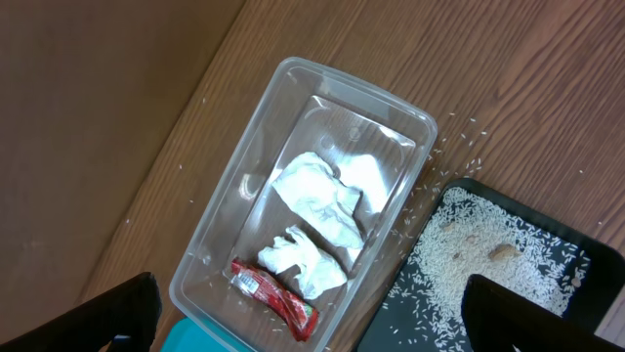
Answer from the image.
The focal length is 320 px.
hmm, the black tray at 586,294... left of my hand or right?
Right
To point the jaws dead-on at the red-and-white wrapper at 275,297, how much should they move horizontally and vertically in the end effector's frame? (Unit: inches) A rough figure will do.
Left 2 in, down 10 in
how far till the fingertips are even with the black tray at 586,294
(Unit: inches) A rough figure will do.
~7 in
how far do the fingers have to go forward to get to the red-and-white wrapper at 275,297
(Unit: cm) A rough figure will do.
~24 cm
